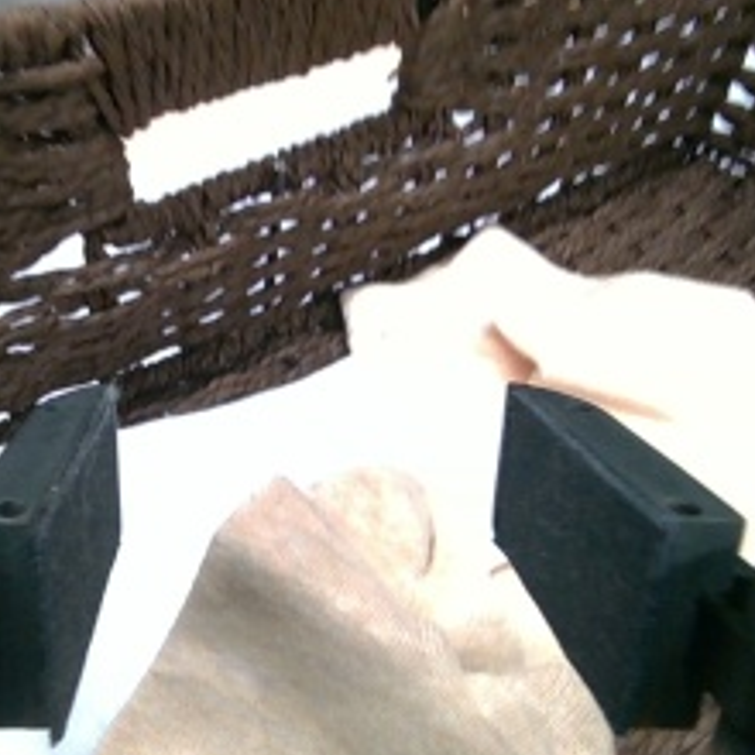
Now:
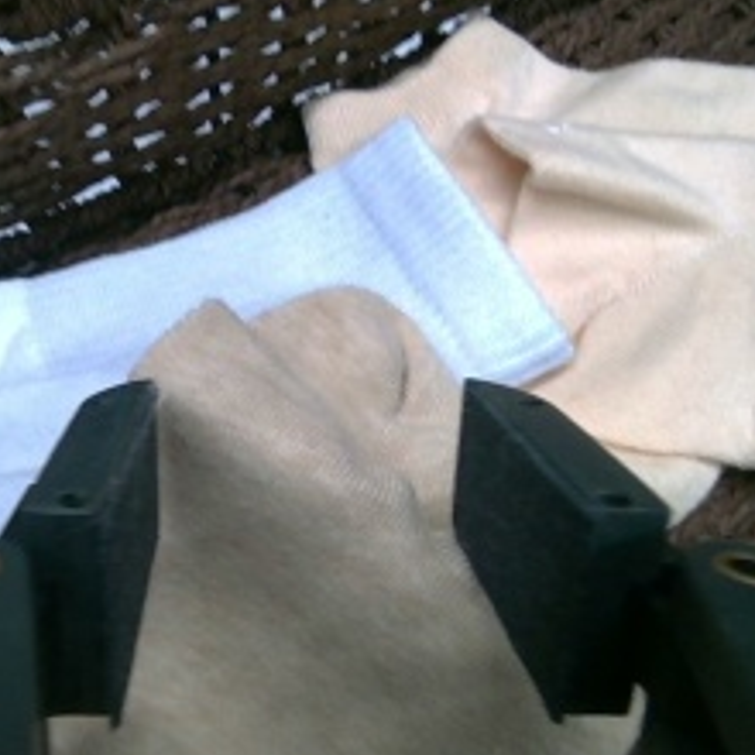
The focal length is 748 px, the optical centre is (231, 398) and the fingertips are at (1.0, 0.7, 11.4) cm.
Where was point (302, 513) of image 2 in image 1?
[356, 659]
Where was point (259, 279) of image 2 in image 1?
[304, 446]
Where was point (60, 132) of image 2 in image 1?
[143, 314]
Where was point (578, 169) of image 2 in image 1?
[573, 365]
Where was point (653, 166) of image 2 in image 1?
[637, 367]
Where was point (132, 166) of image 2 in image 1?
[195, 338]
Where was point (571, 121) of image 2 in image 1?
[568, 322]
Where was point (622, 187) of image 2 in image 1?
[612, 384]
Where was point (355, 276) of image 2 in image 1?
[391, 456]
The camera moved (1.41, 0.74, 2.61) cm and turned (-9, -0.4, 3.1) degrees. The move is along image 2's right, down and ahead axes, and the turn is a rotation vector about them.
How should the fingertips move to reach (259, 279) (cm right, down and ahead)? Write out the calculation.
Match in image 1: (304, 446)
Lens distortion: small
Without the rotation = (304, 446) rotated by (9, 0.4, -3.1) degrees = (309, 324)
Parallax in x = 309 − 259 = 50 px
Pixels from centre = 309 − 231 = 78 px
Depth = (focal length × move right − pixels from centre × move ahead) / parallax = (748 × 1.41 − 78 × 2.61) / 50 = (1054.68 − 203.58) / 50 = 851.1 / 50 = 17.0 cm
Right of the camera = (x − centre x) × depth / focal length = (259 − 231) × 17.0 / 748 = 0.6 cm
Down from the camera = (y − centre y) × depth / focal length = (279 − 398) × 17.0 / 748 = -2.7 cm
Offset = (right, down, depth) − fingertips = (0.6, -2.7, 17.0) − (1.0, 0.7, 11.4) = (-0.4, -3.4, 5.6) cm
If I closed now, would that point be between the fingertips? no
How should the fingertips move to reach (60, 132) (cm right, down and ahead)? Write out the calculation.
Match in image 1: (143, 314)
Lens distortion: small
Without the rotation = (143, 314) rotated by (9, 0.4, -3.1) degrees = (138, 197)
Parallax in x = 138 − 60 = 78 px
Pixels from centre = 138 − 231 = -93 px
Depth = (focal length × move right − pixels from centre × move ahead) / parallax = (748 × 1.41 − (-93) × 2.61) / 78 = (1054.68 − (-242.73)) / 78 = 1297.41 / 78 = 16.6 cm
Right of the camera = (x − centre x) × depth / focal length = (60 − 231) × 16.6 / 748 = -3.8 cm
Down from the camera = (y − centre y) × depth / focal length = (132 − 398) × 16.6 / 748 = -5.9 cm
Offset = (right, down, depth) − fingertips = (-3.8, -5.9, 16.6) − (1.0, 0.7, 11.4) = (-4.8, -6.6, 5.2) cm
If I closed now, would that point be between the fingertips? no
